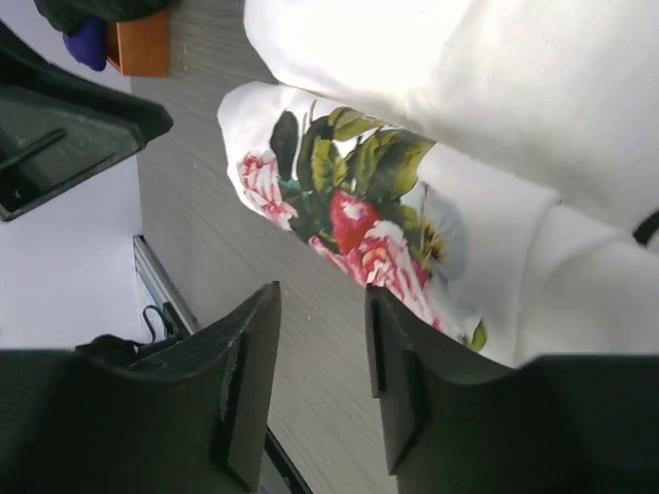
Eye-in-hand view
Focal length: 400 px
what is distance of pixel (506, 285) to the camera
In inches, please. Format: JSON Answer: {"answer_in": 4.8}
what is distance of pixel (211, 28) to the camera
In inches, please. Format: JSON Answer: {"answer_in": 14.0}
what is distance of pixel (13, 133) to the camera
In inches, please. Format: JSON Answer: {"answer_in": 7.7}
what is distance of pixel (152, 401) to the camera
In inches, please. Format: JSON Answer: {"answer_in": 1.9}
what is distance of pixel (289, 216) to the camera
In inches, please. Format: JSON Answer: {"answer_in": 8.9}
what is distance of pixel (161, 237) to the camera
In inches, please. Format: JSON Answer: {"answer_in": 24.4}
